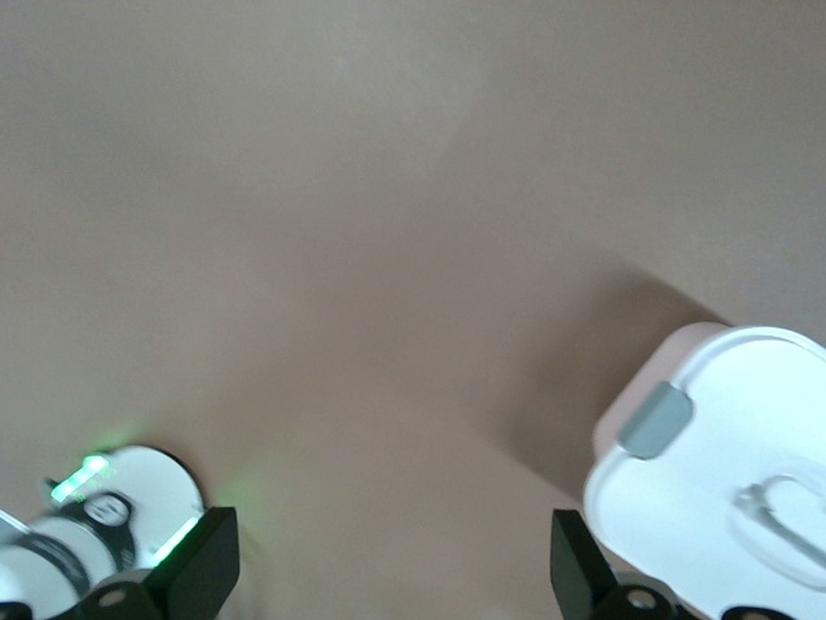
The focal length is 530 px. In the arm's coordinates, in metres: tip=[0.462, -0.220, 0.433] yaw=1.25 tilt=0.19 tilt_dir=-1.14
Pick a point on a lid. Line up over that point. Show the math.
Lid: at (727, 491)
Going straight down, the gripper lands at: (473, 306)
Gap right in the image ≈ 0.218 m
Gap up in the image ≈ -0.128 m
Image right, in the arm's axes = (cos(yaw), sin(yaw)) = (cos(1.25), sin(1.25)) = (0.315, 0.949)
Image up, in the arm's axes = (-sin(yaw), cos(yaw)) = (-0.949, 0.315)
Move = gap right × image right + gap up × image up = 0.218 × (0.315, 0.949) + (-0.128) × (-0.949, 0.315) = (0.190, 0.167) m
New position = tip + move = (0.462, -0.220) + (0.190, 0.167) = (0.652, -0.053) m
Distance to move = √(0.190² + 0.167²) = 0.253 m
Lined up before moving (within 0.02 m)? 0.253 ≥ 0.02, so no
